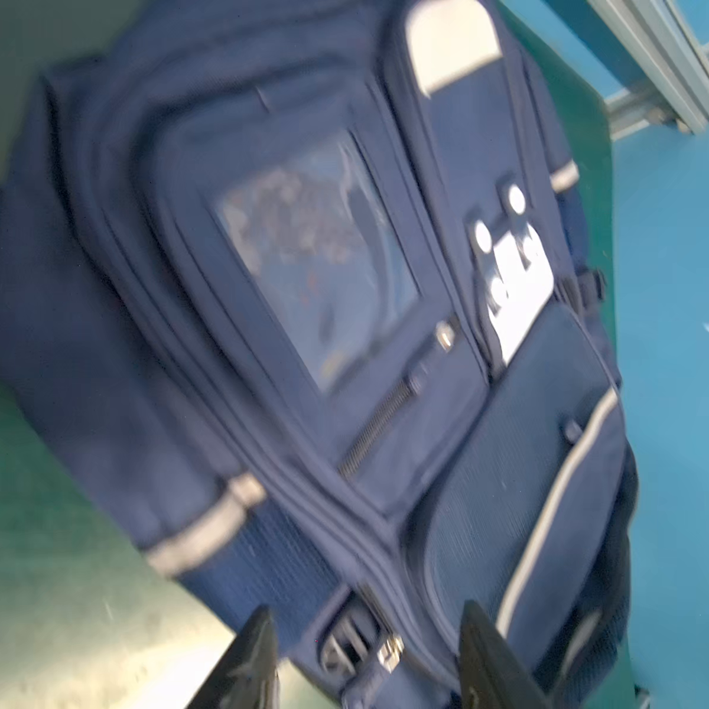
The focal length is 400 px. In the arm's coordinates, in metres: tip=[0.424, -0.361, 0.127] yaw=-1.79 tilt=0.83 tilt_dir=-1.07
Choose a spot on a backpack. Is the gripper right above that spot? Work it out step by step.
Backpack: at (293, 338)
Going straight down, the gripper lands at: (254, 519)
Error right in the image ≈ 0.013 m
Error up in the image ≈ 0.063 m
Image right, in the arm's axes = (cos(yaw), sin(yaw)) = (cos(-1.79), sin(-1.79)) = (-0.217, -0.976)
Image up, in the arm's axes = (-sin(yaw), cos(yaw)) = (0.976, -0.217)
Move = error right × image right + error up × image up = 0.013 × (-0.217, -0.976) + 0.063 × (0.976, -0.217) = (0.059, -0.026) m
New position = tip + move = (0.424, -0.361) + (0.059, -0.026) = (0.483, -0.387) m
Distance to move = √(0.059² + (-0.026)²) = 0.064 m
Lined up (within 0.02 m)? 0.064 ≥ 0.02, so no
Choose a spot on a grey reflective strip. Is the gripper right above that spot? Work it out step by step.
Grey reflective strip: at (179, 552)
Going straight down, the gripper lands at: (254, 519)
Error right in the image ≈ -0.024 m
Error up in the image ≈ -0.005 m
Image right, in the arm's axes = (cos(yaw), sin(yaw)) = (cos(-1.79), sin(-1.79)) = (-0.217, -0.976)
Image up, in the arm's axes = (-sin(yaw), cos(yaw)) = (0.976, -0.217)
Move = error right × image right + error up × image up = -0.024 × (-0.217, -0.976) + (-0.005) × (0.976, -0.217) = (0.000, 0.025) m
New position = tip + move = (0.424, -0.361) + (0.000, 0.025) = (0.424, -0.336) m
Distance to move = √(0.000² + 0.025²) = 0.025 m
Lined up (within 0.02 m)? 0.025 ≥ 0.02, so no
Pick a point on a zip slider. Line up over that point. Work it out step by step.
Zip slider: at (372, 675)
Going straight down, the gripper lands at: (254, 519)
Error right in the image ≈ 0.063 m
Error up in the image ≈ -0.083 m
Image right, in the arm's axes = (cos(yaw), sin(yaw)) = (cos(-1.79), sin(-1.79)) = (-0.217, -0.976)
Image up, in the arm's axes = (-sin(yaw), cos(yaw)) = (0.976, -0.217)
Move = error right × image right + error up × image up = 0.063 × (-0.217, -0.976) + (-0.083) × (0.976, -0.217) = (-0.095, -0.043) m
New position = tip + move = (0.424, -0.361) + (-0.095, -0.043) = (0.329, -0.404) m
Distance to move = √((-0.095)² + (-0.043)²) = 0.104 m
Lined up before the move (within 0.02 m)? 0.104 ≥ 0.02, so no
